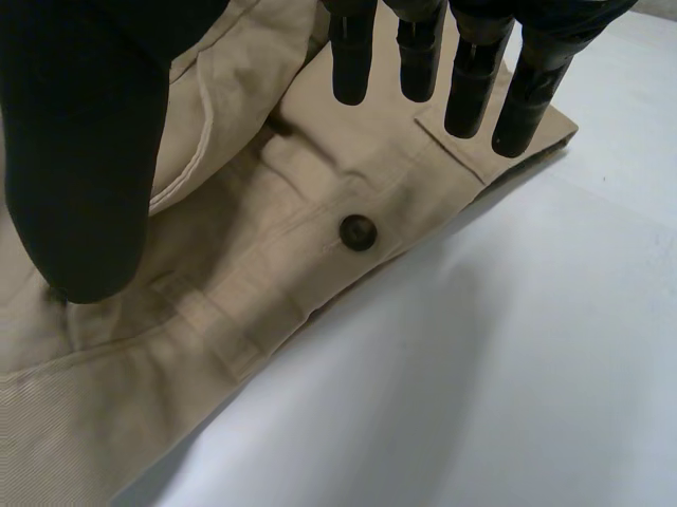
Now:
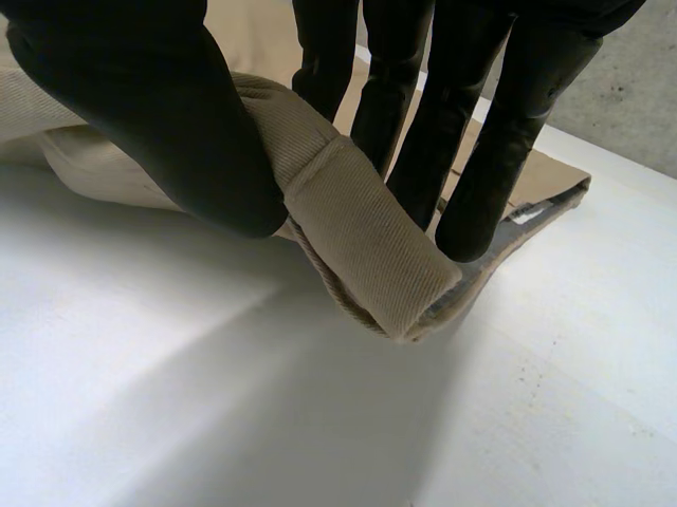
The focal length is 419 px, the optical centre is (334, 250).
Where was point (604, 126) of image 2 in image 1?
out of view
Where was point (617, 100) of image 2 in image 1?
out of view
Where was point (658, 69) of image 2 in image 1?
out of view
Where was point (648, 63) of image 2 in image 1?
out of view
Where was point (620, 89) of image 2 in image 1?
out of view
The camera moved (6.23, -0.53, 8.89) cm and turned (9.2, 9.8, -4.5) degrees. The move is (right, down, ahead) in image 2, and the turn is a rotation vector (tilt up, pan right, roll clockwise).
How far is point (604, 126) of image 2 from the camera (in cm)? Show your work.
Match in image 1: out of view, so can't triangulate
Depth by eye ≈ 59.4 cm
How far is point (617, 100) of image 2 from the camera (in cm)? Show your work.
Match in image 1: out of view, so can't triangulate
Depth by eye ≈ 57.5 cm
